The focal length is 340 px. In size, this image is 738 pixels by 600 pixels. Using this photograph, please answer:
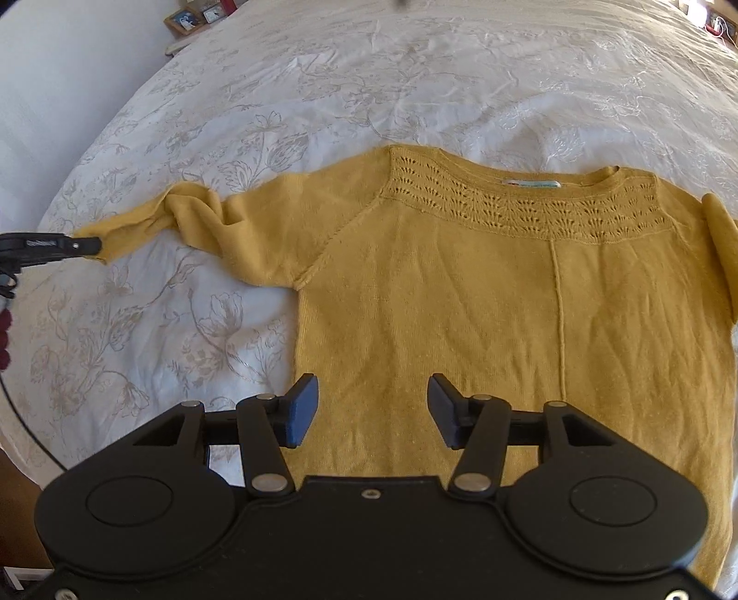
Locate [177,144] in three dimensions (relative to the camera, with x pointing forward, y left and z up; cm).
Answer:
(45.3, 31.5, 25.4)

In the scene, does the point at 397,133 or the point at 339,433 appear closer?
the point at 339,433

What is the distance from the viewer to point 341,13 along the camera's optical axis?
0.61 meters

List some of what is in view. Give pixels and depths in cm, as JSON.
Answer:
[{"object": "yellow sweater", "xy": [461, 300], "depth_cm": 25.2}]

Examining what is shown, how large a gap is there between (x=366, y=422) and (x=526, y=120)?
0.35m

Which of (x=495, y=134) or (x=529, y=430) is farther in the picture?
(x=495, y=134)

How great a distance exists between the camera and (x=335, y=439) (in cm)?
22.6

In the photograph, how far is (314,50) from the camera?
513 mm

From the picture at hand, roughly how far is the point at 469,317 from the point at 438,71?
0.36 metres

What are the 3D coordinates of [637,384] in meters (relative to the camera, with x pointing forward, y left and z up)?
(0.190, -0.191, -0.060)

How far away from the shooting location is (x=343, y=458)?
0.22m

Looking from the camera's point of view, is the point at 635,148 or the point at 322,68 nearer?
the point at 635,148

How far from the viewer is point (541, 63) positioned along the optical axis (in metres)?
0.38

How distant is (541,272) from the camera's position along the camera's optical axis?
24.7 cm

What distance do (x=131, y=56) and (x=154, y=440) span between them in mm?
1847

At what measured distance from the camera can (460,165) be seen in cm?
32.0

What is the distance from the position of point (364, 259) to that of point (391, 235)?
0.03m

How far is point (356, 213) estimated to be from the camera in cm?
30.9
